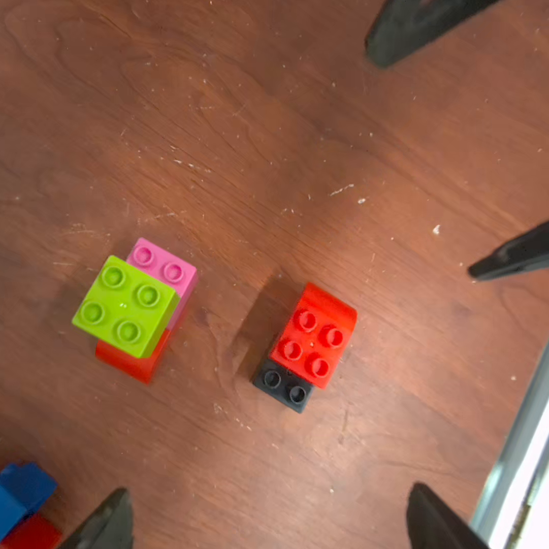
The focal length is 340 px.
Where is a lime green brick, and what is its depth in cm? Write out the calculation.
Location: (126, 310)
Edge pixels: (90, 288), (164, 329)
Size in the image = √((164 − 90)² + (329 − 288)²) = 85 px
Actual size ≈ 3.5 cm
Distance from the camera = focal length × actual size ÷ size in the image = 340 × 3.5 ÷ 85 = 14.0 cm
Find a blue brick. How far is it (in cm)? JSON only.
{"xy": [14, 491], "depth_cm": 15.7}
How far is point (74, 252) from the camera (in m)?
0.203
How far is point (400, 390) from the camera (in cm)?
22.0
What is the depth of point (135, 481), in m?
0.192
